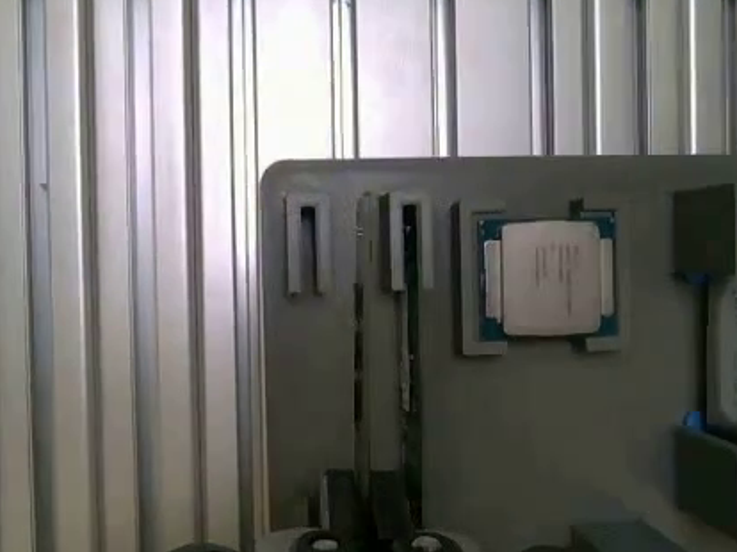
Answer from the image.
Q: If I'm looking through this camera, how far away is the ribbed metal table at 95,287, in centimeters?
A: 26
Q: How far would I have to move to get from the spot at 586,114 to the ribbed metal table at 95,287 in a straight line, in centimeters?
A: 20
Q: How far from the camera would you say the spot at 385,200 is, in centimeters?
A: 25
